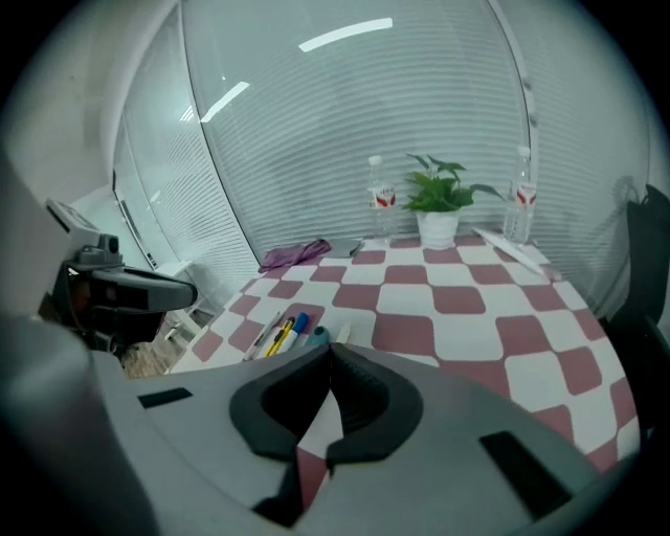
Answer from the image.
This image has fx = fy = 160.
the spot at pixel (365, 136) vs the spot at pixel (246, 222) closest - The spot at pixel (365, 136)
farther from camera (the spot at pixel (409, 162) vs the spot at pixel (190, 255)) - The spot at pixel (190, 255)
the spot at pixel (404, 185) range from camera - 41.2 centimetres
